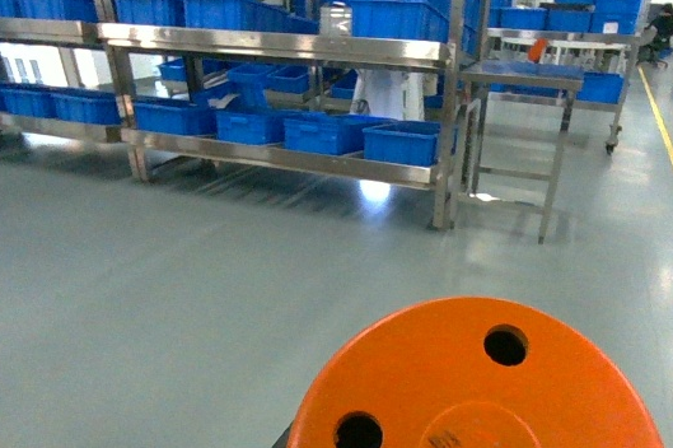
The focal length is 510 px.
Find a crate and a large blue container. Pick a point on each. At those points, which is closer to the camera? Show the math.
Crate: pixel (392, 19), depth ≈ 217.6 cm
Large blue container: pixel (47, 4), depth ≈ 273.0 cm
Comparison: 217.6 < 273.0
Closer: crate
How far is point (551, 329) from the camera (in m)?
0.078
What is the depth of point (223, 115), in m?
2.788
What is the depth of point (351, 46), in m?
2.262
